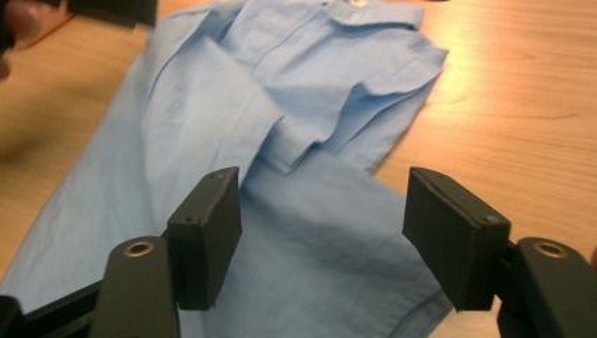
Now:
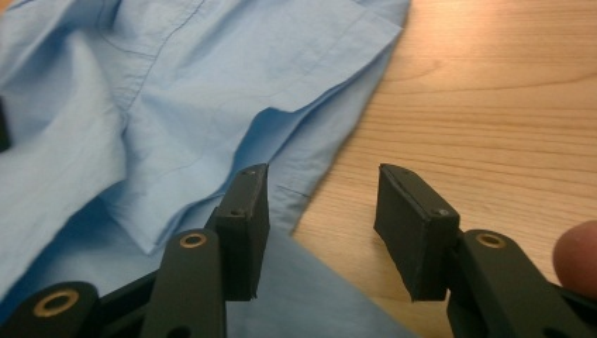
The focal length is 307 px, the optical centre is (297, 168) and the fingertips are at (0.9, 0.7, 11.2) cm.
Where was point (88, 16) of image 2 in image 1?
[210, 28]
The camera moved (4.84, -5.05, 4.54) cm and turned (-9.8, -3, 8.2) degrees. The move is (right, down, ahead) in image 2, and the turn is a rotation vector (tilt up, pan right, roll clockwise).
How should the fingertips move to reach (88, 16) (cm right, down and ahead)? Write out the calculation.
Same point in image 1: (210, 28)
Lens distortion: small
With the camera's turn undone = (210, 28) rotated by (9.8, 3, -8.2) degrees = (195, -24)
Disparity in x = 195 - 88 = 107 px
Pixels from centre = 195 - 297 = -102 px
Depth = (focal length * move right - pixels from centre * move ahead) / disparity = (307 * 4.84 - (-102) * 4.54) / 107 = (1485.88 - (-463.08)) / 107 = 1948.96 / 107 = 18.2 cm
Right of the camera ~ -12.6 cm
Down from the camera ~ -9.1 cm
Offset = (right, down, depth) - fingertips = (-12.6, -9.1, 18.2) - (0.9, 0.7, 11.2) = (-13.5, -9.8, 7.0) cm
Is that point where the fingertips would close? no
